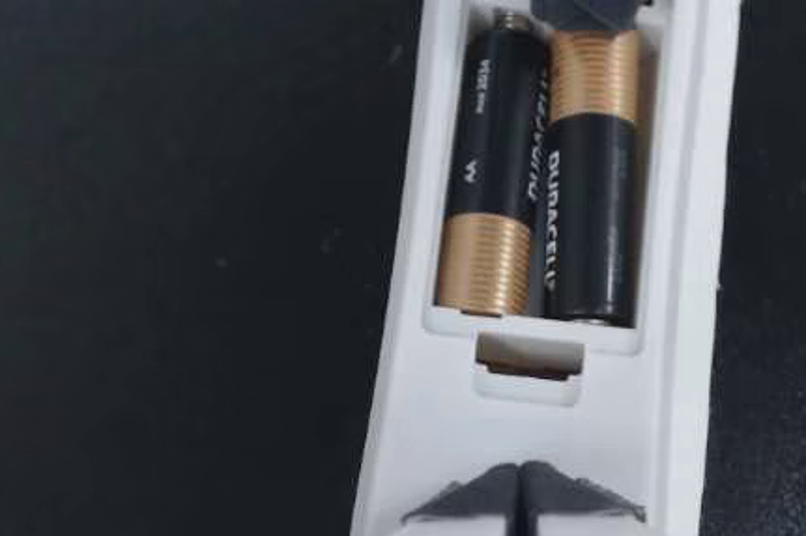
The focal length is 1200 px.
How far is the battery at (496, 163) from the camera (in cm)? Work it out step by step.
Real span ≈ 1.5 cm
Edge pixels: (452, 158), (541, 168)
Apparent span = sqrt((541 - 452)^2 + (168 - 158)^2) = 90 px
Distance from the camera = focal length * real span / apparent span = 1200 * 1.5 / 90 = 20.0 cm
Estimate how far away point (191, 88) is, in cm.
22.6
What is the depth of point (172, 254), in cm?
22.0
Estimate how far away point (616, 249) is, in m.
0.195
